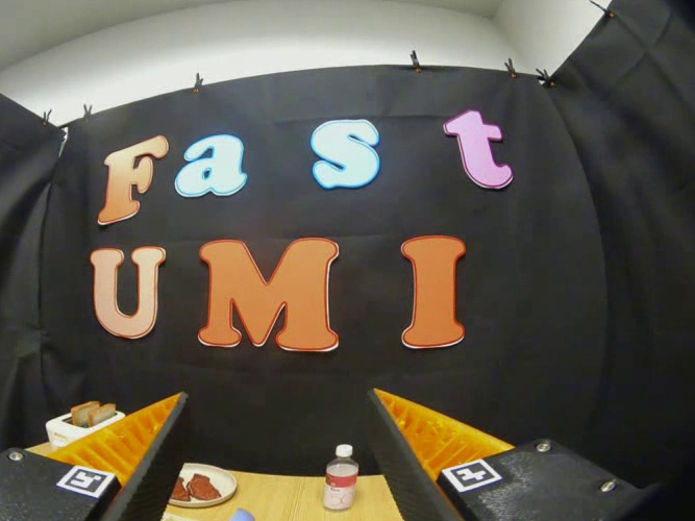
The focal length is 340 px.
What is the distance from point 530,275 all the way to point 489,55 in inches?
48.05

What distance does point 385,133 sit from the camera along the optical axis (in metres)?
0.880

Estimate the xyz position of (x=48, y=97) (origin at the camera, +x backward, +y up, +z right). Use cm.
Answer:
(-110.3, 105.8, -156.3)

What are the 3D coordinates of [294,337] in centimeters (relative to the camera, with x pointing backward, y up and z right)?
(-76.5, -20.4, -11.8)

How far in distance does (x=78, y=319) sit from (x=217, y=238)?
55.8cm

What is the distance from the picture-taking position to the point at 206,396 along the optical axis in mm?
738

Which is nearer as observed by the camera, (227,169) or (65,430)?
(65,430)

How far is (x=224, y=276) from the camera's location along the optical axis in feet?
2.637

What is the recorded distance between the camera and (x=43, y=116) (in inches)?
37.51

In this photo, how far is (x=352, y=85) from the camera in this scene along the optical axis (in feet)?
3.047

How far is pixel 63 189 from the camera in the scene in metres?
0.902

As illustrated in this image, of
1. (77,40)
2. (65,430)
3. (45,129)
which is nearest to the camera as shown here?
(65,430)

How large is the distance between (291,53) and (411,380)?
4.557 feet

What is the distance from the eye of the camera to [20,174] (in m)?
0.757

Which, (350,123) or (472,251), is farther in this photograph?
(350,123)

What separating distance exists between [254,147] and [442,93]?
23.97 inches

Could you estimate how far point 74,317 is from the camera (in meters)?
0.797

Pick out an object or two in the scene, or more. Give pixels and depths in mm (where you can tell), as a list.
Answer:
- round dish (226, 488): 522 mm
- desk (328, 519)
- white box (83, 426): 453 mm
- small clear bottle (342, 477)
